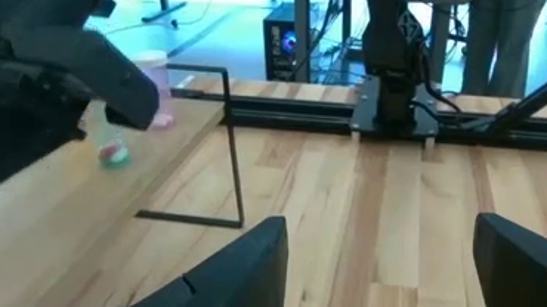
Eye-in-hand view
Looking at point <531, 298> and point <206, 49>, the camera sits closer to point <531, 298>.
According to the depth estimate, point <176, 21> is 425 cm from the camera.
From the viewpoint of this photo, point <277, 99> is 80 cm away.
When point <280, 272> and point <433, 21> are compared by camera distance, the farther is point <433, 21>.
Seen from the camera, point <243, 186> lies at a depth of 61 cm.
